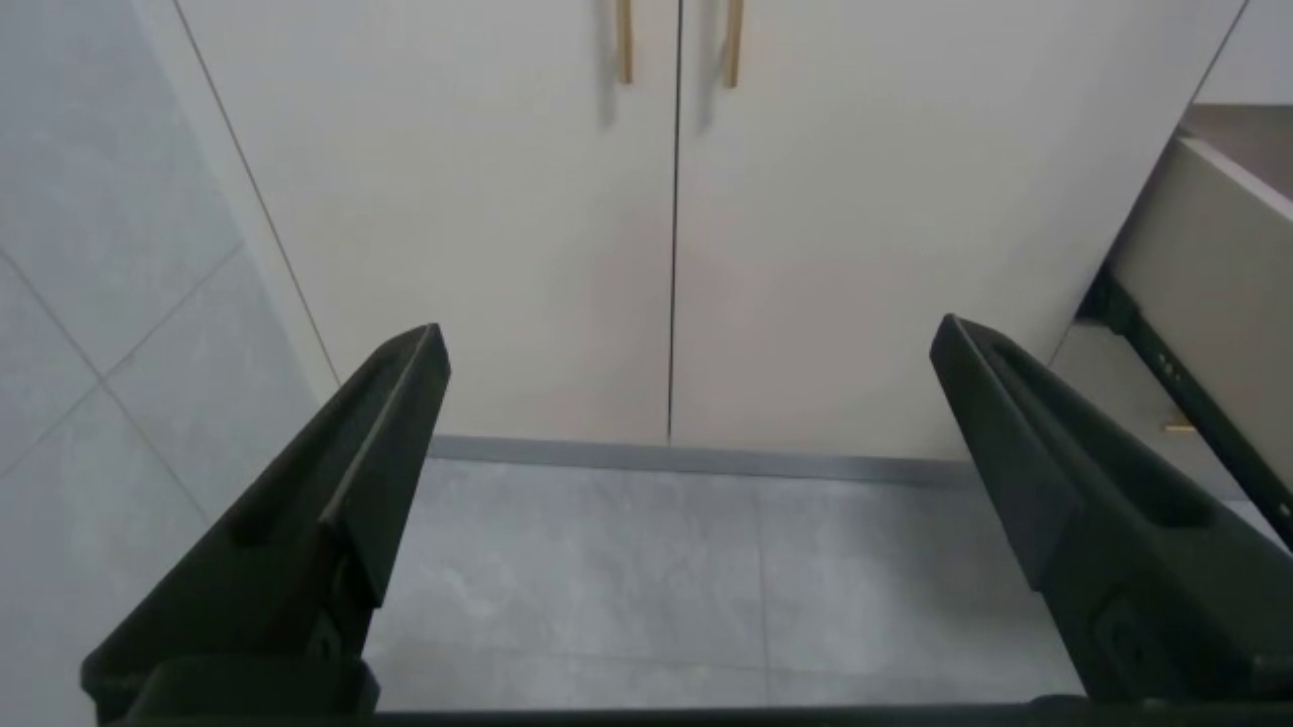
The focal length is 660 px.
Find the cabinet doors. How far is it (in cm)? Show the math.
Pixel: (667, 202)
Edges: (273, 222), (669, 222)
Apparent size = 669 - 273 = 396 px
Actual size: about 38.3 cm
Depth = focal length * actual size / apparent size = 660 * 38.3 / 396 = 63.8 cm
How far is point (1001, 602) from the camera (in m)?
0.809
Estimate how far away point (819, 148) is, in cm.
56.0
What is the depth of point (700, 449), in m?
0.862
